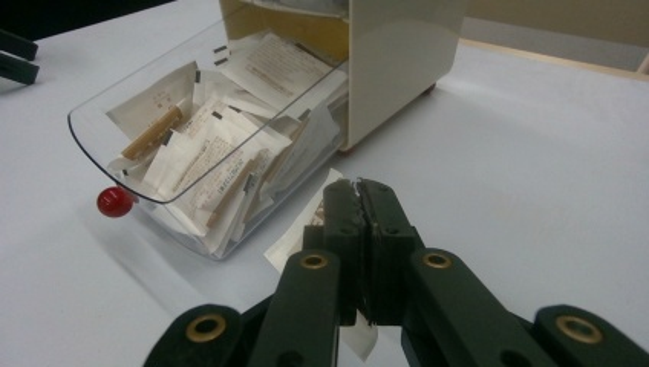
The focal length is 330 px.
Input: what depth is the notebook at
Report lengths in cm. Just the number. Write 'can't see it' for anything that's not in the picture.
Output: can't see it
Input: Is the surface at (x=528, y=245) more than 10 cm from where the picture was taken?
Output: Yes
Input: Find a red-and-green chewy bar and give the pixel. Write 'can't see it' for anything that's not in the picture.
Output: can't see it
Input: Looking at this photo, what's the depth of the surface at (x=463, y=253), in cm? Just the number.
Output: 18.9
